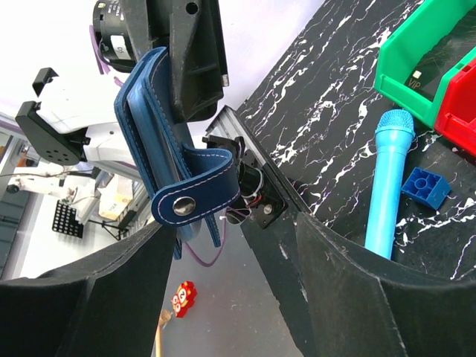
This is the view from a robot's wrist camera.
<question>If the gripper closed right now aiming at the cyan toy microphone, on which side of the gripper, from the camera's view, would the cyan toy microphone be left behind, right or left?</question>
<answer>Right.</answer>
<question>Should someone who says the blue toy brick at [428, 189] appears right of the gripper in the wrist camera view be corrected?</question>
<answer>No.</answer>
<question>If the gripper moved sideways into the blue toy brick at [428, 189], which side of the gripper, right or left, would lead into the contact, as the camera sees it?</question>
<answer>Right.</answer>
<question>Gust hitting the cyan toy microphone on its outward-facing side: would it move right or left in the photo?</question>
<answer>Left.</answer>
